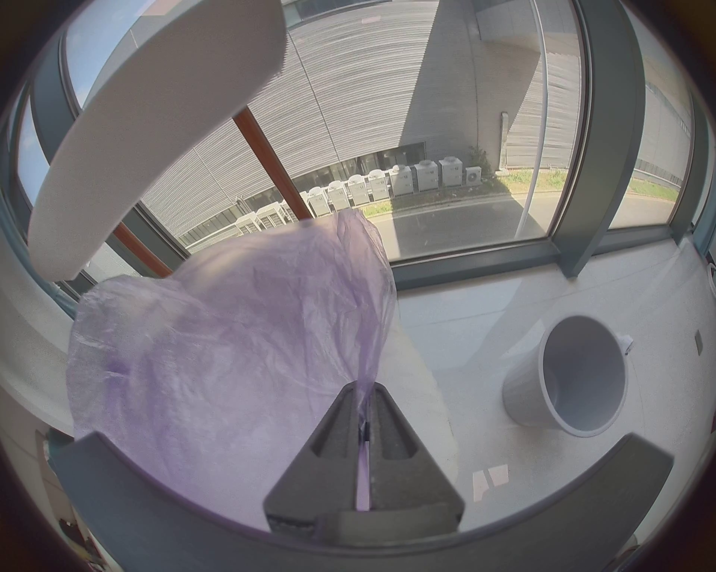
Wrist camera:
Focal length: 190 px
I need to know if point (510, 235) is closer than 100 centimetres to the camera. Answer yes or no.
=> Yes
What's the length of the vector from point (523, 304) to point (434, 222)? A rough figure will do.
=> Around 38 centimetres.
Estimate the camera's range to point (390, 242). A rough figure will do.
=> Its depth is about 62 centimetres.
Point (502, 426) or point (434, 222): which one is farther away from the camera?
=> It would be point (434, 222).
